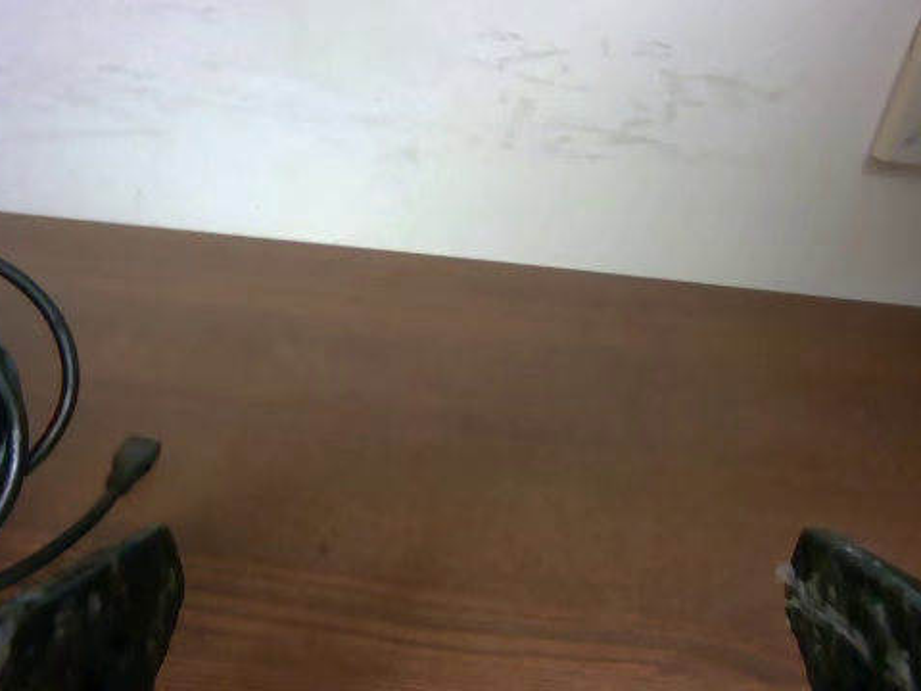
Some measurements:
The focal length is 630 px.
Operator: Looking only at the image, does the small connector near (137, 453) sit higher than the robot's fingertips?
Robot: yes
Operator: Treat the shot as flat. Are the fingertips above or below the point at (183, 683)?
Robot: above
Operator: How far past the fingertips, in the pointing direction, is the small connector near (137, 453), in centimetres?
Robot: 21.7 cm
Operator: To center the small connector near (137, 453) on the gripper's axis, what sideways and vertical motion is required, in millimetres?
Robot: 198 mm left and 130 mm down
